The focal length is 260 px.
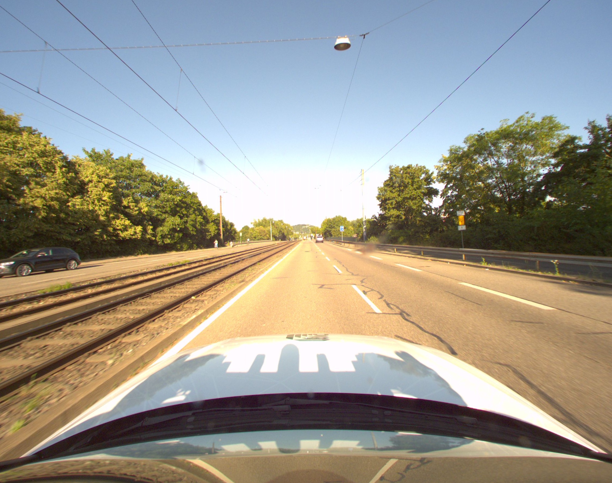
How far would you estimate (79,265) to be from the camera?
18202mm

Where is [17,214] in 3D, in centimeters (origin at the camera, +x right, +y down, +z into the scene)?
(-2250, -213, 2000)

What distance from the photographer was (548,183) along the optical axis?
51.8 ft

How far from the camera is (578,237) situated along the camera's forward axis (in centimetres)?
1172

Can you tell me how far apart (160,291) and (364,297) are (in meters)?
6.01

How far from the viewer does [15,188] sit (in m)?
20.2

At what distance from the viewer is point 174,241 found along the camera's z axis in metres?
39.2

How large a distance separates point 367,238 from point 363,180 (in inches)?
402

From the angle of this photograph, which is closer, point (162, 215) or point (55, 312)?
point (55, 312)

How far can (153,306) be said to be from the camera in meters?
6.31

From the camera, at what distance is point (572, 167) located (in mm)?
14345

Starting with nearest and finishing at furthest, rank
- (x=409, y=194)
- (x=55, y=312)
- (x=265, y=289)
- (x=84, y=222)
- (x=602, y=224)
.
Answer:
1. (x=55, y=312)
2. (x=265, y=289)
3. (x=602, y=224)
4. (x=84, y=222)
5. (x=409, y=194)

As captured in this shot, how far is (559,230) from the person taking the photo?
41.6 ft

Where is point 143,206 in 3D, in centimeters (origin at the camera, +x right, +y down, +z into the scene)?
(-2114, -451, 3347)

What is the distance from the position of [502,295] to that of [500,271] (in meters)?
5.28

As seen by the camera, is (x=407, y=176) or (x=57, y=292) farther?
(x=407, y=176)

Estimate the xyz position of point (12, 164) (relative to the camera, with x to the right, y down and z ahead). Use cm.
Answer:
(-2174, -566, 1891)

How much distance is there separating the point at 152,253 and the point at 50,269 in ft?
63.5

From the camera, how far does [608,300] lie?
19.0 ft

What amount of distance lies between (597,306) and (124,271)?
59.5 ft

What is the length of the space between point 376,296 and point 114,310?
6179 mm

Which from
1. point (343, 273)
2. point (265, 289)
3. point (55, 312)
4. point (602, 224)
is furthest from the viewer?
point (602, 224)

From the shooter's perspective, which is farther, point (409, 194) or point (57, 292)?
point (409, 194)
